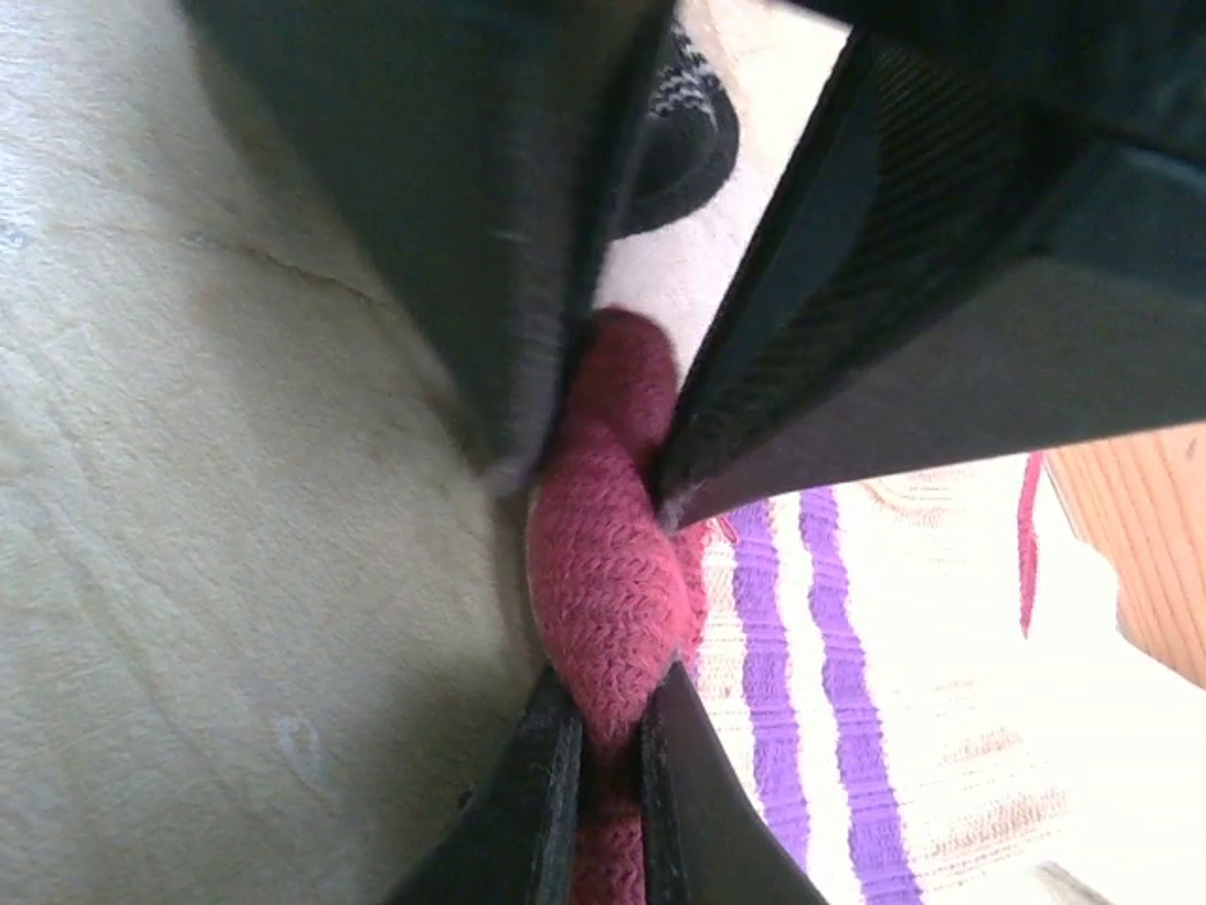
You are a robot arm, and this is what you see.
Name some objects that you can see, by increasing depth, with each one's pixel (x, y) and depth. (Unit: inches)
- beige cloth: [264, 628]; 3.2 in
- white purple striped towel: [863, 647]; 5.2 in

